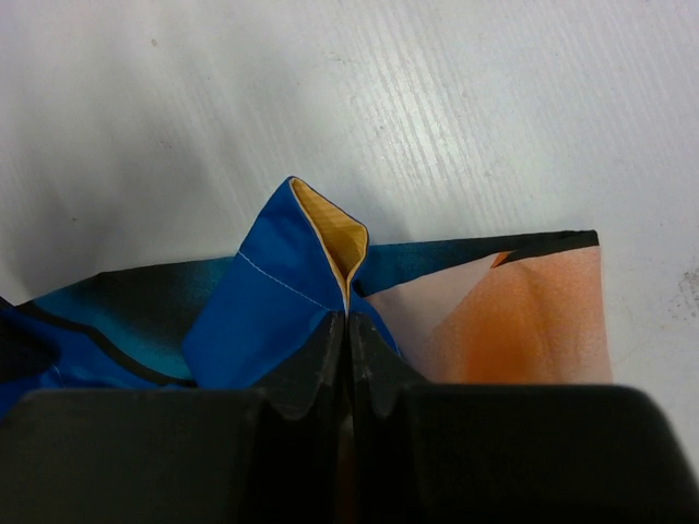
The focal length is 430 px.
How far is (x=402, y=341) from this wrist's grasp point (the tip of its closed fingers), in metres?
0.043

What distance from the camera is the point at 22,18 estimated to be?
0.204m

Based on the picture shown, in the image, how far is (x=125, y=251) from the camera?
205 mm

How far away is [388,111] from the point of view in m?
0.178

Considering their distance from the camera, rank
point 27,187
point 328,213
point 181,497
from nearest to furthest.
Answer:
point 181,497 → point 328,213 → point 27,187

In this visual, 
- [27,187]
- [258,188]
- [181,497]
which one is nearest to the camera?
[181,497]

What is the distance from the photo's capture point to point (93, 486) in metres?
0.030

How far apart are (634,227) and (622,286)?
0.92 inches

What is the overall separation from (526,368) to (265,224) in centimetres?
11.9

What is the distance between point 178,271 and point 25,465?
0.173 m

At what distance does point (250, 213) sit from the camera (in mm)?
192

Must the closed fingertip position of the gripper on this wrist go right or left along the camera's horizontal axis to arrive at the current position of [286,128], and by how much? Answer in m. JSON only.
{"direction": "left", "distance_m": 0.026}

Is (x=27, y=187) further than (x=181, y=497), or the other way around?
(x=27, y=187)

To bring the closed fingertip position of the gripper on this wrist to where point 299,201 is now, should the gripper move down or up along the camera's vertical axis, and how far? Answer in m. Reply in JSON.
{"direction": "up", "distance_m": 0.043}

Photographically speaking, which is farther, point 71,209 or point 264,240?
point 71,209

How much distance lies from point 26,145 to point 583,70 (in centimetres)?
25.4

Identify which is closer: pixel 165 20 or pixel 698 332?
pixel 698 332

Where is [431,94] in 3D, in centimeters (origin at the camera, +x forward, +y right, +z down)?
(17.4, 3.5, -6.7)

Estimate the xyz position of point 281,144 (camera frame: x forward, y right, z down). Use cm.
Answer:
(18.7, -2.8, -5.0)

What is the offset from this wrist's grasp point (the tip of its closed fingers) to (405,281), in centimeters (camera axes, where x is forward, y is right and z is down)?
(3.1, 2.5, -1.2)

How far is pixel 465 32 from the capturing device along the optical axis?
17.0 cm

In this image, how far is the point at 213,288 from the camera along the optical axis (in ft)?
0.628

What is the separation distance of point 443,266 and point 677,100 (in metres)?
0.106

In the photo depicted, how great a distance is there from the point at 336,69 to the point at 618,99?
111mm

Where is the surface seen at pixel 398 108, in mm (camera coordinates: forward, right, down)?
(177, 22, -62)

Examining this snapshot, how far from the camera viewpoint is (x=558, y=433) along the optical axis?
0.103 feet

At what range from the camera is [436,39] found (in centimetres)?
17.2
